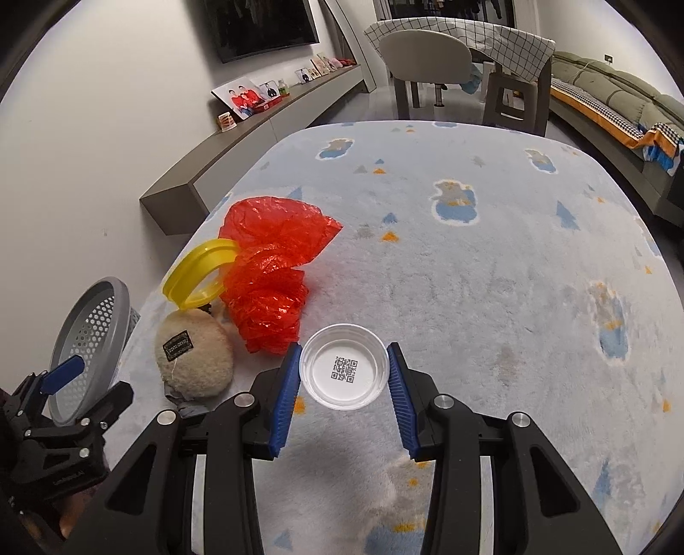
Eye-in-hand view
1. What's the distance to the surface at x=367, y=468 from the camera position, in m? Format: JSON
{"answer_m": 0.137}
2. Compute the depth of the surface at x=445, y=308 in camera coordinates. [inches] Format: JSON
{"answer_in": 7.6}
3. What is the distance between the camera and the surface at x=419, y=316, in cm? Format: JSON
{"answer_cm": 19.5}
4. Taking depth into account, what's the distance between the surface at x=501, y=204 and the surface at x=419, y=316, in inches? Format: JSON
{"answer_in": 7.2}
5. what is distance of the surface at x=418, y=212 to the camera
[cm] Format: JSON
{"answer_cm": 26.4}
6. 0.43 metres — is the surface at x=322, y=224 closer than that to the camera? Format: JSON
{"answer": true}
